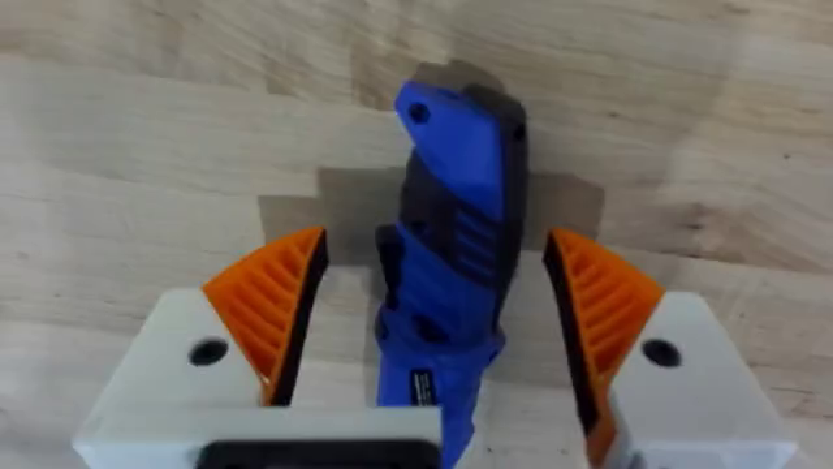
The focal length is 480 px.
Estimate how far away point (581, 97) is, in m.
0.182
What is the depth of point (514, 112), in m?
0.168
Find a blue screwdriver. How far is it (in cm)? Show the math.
Position in the image: (448, 261)
Endpoints: (382, 264), (510, 282)
Size in pixels = √((510 - 382)² + (282 - 264)²) = 129 px
Actual size ≈ 5.1 cm
Depth = focal length × actual size / size in pixels = 480 × 5.1 / 129 = 19.0 cm
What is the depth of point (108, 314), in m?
0.239
